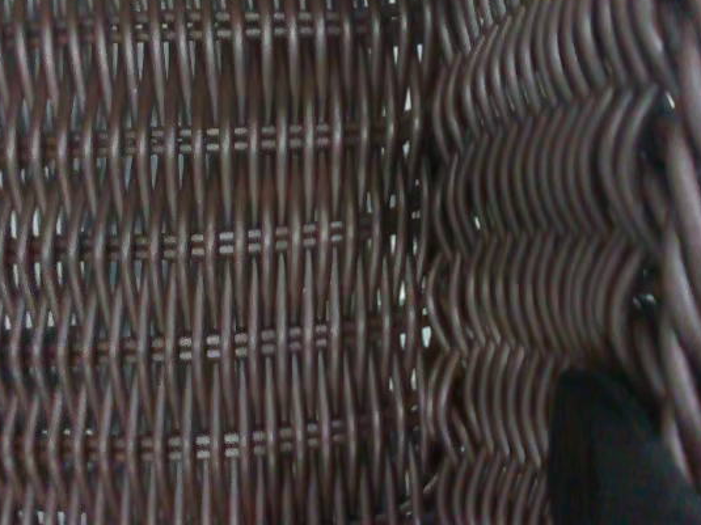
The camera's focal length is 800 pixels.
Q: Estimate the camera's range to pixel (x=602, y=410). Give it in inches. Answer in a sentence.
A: Pixel (x=602, y=410) lies at roughly 4.3in from the camera.
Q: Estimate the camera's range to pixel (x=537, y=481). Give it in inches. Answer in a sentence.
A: Pixel (x=537, y=481) lies at roughly 6.1in from the camera.
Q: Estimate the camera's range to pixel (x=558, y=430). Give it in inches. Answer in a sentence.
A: Pixel (x=558, y=430) lies at roughly 4.5in from the camera.
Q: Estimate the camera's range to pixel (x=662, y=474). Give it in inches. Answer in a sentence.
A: Pixel (x=662, y=474) lies at roughly 3.8in from the camera.
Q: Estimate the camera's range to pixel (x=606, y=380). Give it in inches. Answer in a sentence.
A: Pixel (x=606, y=380) lies at roughly 4.6in from the camera.
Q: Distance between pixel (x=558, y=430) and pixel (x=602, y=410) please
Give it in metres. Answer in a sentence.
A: A string stretched from pixel (x=558, y=430) to pixel (x=602, y=410) would measure 0.007m.
